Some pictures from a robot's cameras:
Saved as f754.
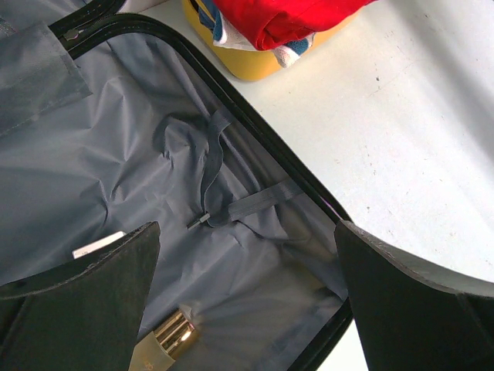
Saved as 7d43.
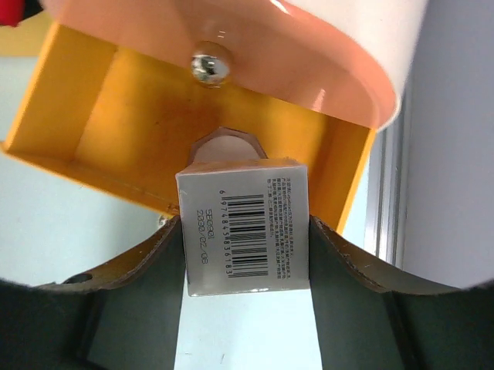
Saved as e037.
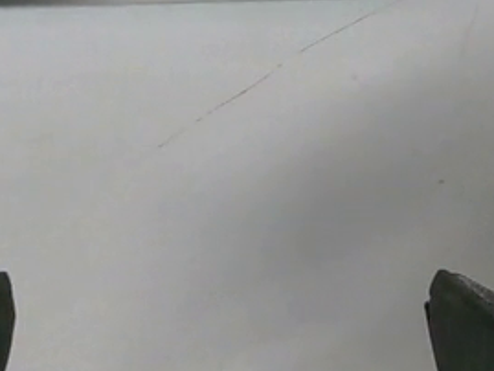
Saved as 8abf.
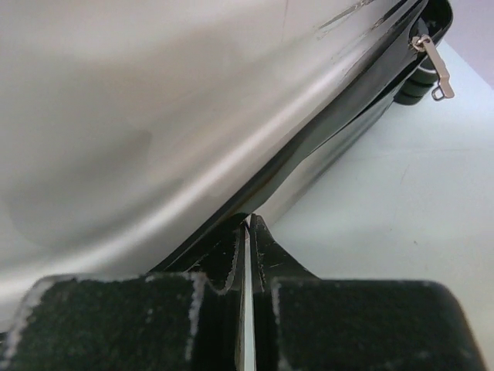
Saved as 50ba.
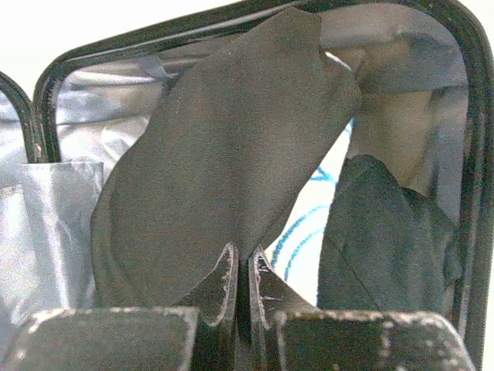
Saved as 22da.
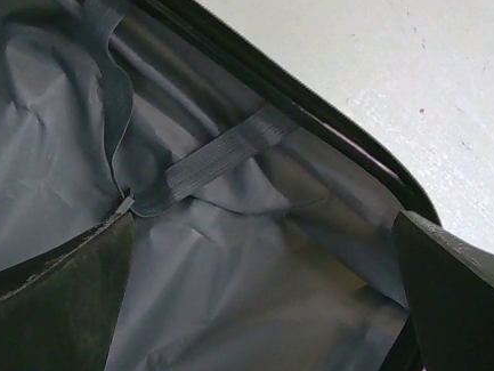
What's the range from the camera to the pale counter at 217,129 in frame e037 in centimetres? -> 30.5
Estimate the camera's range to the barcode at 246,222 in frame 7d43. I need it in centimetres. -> 12.6
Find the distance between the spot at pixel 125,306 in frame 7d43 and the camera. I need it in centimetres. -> 6.8
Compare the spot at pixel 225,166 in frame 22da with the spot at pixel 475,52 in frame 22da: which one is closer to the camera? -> spot at pixel 225,166 in frame 22da
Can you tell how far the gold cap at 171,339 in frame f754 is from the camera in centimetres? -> 34.4
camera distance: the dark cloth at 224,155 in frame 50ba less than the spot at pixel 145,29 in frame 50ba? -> Yes
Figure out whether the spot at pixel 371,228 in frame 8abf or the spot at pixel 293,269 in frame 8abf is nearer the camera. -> spot at pixel 293,269 in frame 8abf
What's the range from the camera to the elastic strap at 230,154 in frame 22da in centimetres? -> 28.8
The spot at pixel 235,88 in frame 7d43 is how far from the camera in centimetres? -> 26.2
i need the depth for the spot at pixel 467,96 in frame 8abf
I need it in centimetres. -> 39.5
